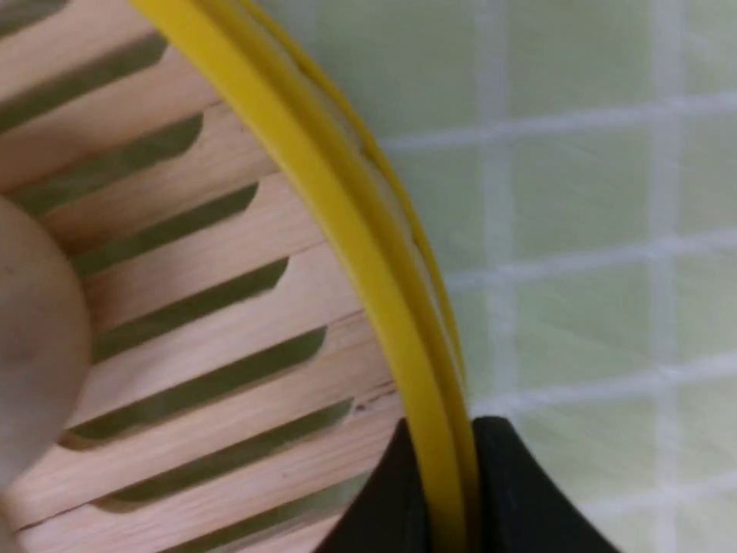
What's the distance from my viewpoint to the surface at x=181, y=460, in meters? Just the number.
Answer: 0.140
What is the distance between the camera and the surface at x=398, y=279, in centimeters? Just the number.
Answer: 7.8
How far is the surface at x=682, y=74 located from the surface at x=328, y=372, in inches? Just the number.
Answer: 4.5
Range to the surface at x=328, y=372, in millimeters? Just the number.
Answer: 136
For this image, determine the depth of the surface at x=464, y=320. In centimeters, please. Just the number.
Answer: 17.7
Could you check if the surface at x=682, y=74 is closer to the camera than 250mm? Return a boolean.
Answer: True
